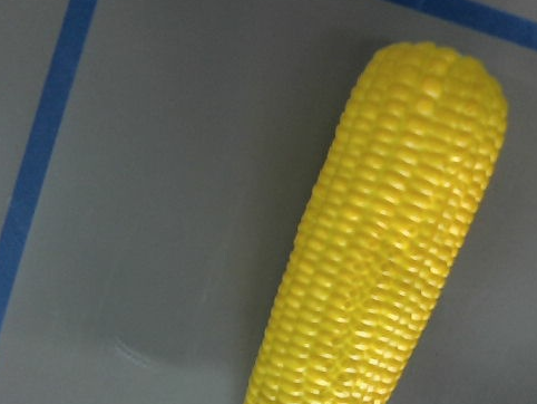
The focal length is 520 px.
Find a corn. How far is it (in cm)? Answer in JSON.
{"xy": [408, 169], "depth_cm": 14.7}
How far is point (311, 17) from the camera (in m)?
0.188
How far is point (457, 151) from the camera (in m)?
0.147
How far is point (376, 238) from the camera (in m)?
0.149
